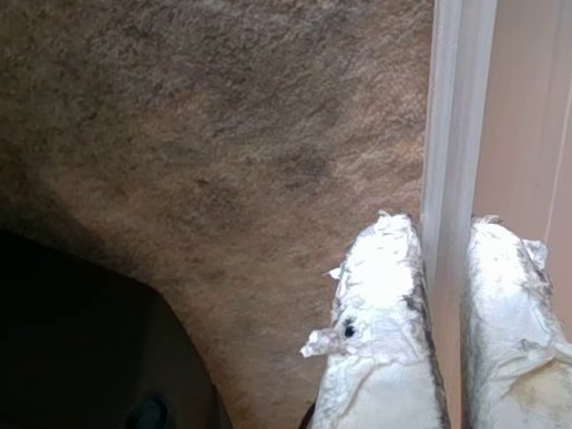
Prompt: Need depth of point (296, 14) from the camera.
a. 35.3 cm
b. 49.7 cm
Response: a

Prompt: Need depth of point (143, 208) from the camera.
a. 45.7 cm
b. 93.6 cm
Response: a

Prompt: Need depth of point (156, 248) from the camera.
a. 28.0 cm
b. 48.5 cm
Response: b

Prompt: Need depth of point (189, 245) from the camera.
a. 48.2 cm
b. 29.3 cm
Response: a

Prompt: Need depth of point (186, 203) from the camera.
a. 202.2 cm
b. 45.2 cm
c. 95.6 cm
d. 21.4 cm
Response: b

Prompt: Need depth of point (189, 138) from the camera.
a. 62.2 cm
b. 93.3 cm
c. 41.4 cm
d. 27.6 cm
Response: c

